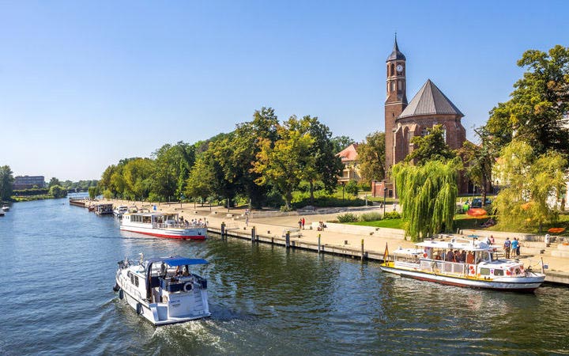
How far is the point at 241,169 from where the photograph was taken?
79.4 metres

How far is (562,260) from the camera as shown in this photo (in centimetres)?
3234

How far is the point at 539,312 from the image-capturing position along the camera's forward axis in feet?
80.2

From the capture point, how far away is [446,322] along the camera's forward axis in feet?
76.7

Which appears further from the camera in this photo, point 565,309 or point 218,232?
point 218,232

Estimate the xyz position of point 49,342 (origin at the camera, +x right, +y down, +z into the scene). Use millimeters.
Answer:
(-11940, 8328, 22625)

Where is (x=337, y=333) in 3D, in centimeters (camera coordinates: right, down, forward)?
(267, 777, 2230)

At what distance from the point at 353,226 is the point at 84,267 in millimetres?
27685

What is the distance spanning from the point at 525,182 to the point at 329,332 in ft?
77.5

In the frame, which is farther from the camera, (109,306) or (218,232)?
(218,232)

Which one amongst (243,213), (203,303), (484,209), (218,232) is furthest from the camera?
(243,213)

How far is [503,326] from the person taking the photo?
22.7 m

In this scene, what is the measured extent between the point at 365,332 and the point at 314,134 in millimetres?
57209

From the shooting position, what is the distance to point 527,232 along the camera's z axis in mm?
38031

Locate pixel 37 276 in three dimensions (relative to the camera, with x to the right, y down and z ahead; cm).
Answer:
(-2042, 814, 3684)

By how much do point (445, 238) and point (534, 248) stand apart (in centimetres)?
679

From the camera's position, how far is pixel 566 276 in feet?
93.1

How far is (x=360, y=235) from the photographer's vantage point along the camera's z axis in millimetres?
48062

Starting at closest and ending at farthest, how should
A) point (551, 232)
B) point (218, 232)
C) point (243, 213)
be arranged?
point (551, 232) → point (218, 232) → point (243, 213)

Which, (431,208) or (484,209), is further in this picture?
(484,209)

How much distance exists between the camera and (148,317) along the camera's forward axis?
24.5 metres

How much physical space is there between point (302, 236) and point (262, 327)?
88.5 ft

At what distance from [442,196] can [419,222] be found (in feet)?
10.1
